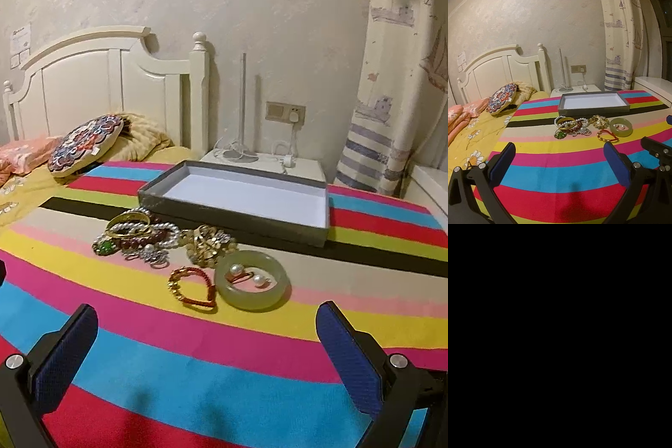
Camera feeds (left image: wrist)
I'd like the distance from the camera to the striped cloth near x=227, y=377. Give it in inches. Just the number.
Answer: 7.4
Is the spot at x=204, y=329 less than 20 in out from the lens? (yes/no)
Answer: yes
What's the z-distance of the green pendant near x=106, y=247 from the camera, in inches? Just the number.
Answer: 12.5
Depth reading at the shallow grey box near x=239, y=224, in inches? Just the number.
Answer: 14.2
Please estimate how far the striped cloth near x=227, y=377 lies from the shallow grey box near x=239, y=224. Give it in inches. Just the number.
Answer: 8.4
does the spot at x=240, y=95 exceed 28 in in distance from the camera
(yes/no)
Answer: yes
